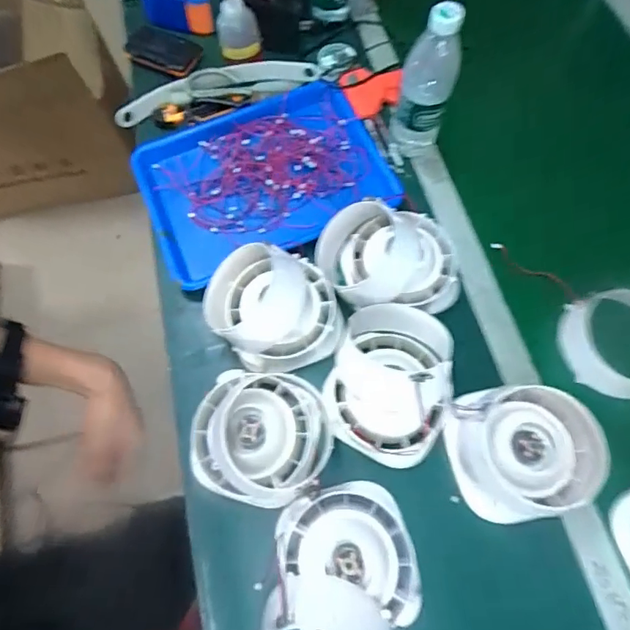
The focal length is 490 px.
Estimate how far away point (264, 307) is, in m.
0.570
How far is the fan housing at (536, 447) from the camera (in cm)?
52.2
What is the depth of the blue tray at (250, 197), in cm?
72.0
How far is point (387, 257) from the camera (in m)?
0.582
